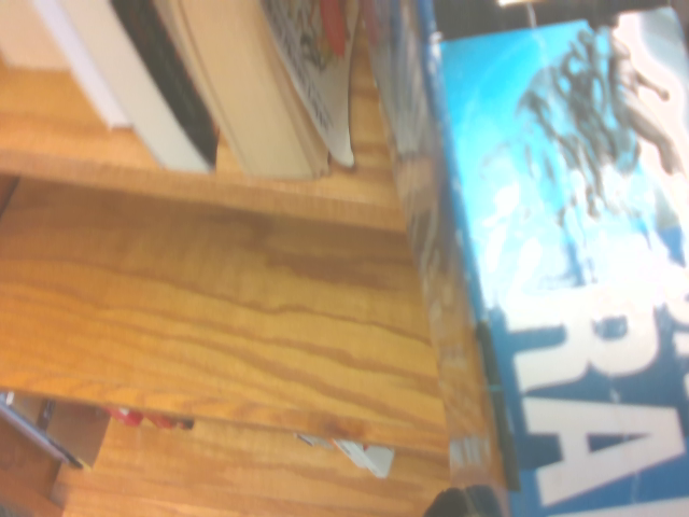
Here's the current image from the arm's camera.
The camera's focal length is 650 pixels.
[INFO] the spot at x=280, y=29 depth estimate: 0.22 metres
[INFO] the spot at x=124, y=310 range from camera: 0.59 metres
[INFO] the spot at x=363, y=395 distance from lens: 0.56 metres
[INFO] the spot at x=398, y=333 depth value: 0.59 metres
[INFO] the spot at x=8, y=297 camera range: 0.59 metres
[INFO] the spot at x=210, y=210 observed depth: 0.65 metres
